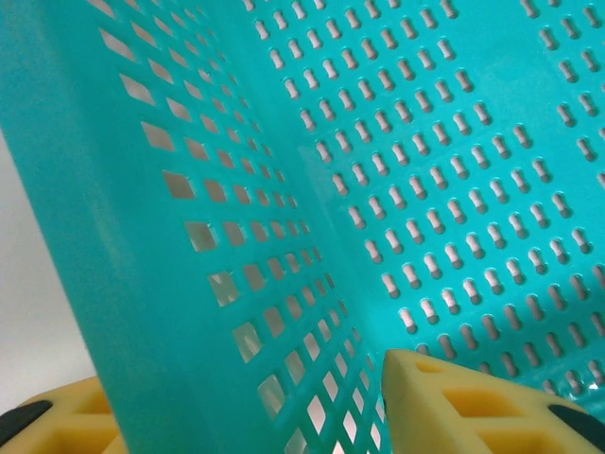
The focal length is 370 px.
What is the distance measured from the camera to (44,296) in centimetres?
16.4

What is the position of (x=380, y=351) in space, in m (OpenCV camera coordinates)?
(0.032, 0.047, 0.143)

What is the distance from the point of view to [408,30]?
0.500ft

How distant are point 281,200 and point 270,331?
5.9 cm

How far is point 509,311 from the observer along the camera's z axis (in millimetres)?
141

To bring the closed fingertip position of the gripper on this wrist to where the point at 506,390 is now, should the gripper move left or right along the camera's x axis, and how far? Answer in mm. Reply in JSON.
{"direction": "right", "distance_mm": 39}

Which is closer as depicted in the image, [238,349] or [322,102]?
[238,349]

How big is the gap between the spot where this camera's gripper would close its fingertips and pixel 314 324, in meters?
0.018

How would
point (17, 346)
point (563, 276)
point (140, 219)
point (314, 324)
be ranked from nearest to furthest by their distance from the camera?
1. point (140, 219)
2. point (314, 324)
3. point (563, 276)
4. point (17, 346)

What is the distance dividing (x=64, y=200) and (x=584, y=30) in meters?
0.187

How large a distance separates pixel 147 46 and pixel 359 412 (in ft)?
0.376

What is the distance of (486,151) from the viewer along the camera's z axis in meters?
0.145

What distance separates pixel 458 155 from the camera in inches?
5.75

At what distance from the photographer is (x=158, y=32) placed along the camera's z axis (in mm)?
101

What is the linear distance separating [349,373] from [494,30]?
0.470 ft

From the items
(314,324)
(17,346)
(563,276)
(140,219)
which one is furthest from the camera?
(17,346)

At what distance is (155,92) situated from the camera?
0.273ft

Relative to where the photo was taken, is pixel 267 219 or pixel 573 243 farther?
pixel 573 243

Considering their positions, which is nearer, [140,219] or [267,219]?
[140,219]

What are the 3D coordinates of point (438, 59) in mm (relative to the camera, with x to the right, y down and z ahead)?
(57, -69, 149)

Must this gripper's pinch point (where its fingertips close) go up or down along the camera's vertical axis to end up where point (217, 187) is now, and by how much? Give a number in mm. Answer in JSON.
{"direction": "up", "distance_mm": 45}

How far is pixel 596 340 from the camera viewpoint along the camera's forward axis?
0.448 feet

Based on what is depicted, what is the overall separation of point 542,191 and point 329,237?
84mm

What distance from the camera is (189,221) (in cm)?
7.3

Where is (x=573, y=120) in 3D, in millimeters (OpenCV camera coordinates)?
(107, -42, 142)

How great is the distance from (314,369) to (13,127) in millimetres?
80

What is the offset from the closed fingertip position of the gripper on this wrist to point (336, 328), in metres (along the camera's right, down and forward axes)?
(0.013, -0.001, 0.031)
